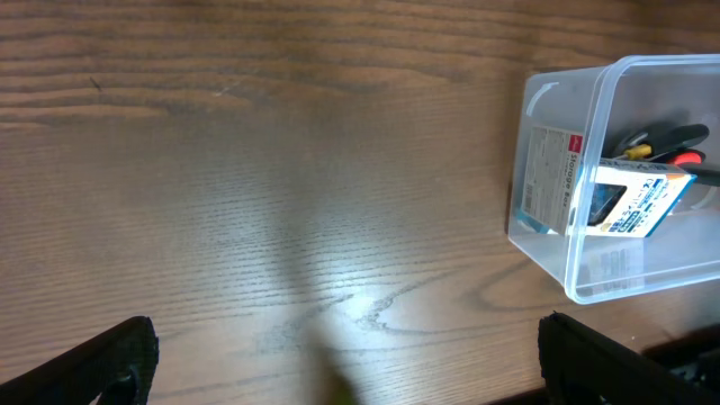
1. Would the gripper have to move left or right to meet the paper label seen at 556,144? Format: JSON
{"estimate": "right"}
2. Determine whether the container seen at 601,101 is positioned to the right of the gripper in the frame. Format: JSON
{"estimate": true}
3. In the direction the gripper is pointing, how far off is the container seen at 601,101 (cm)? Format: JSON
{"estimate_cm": 17.4}
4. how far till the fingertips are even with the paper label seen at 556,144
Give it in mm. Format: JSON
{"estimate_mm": 207}
